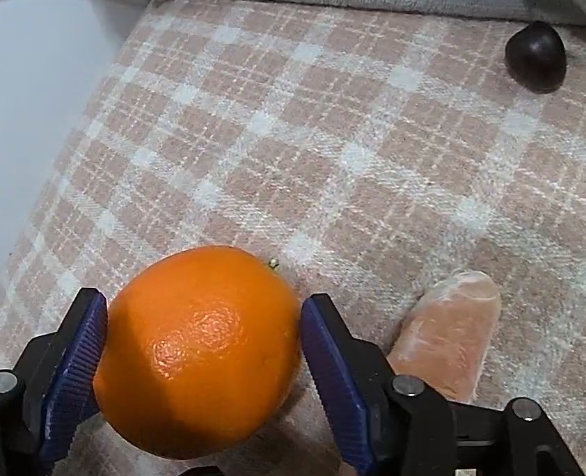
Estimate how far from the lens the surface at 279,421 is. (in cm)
Looks like 14.6cm.
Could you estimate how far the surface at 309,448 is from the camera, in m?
Estimated at 0.140m.
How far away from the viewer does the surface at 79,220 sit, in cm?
The surface at 79,220 sits about 21.2cm away.
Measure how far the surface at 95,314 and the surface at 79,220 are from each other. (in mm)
Straight line: 133mm.
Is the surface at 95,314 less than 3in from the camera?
No
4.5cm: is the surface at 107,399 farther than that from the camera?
Yes
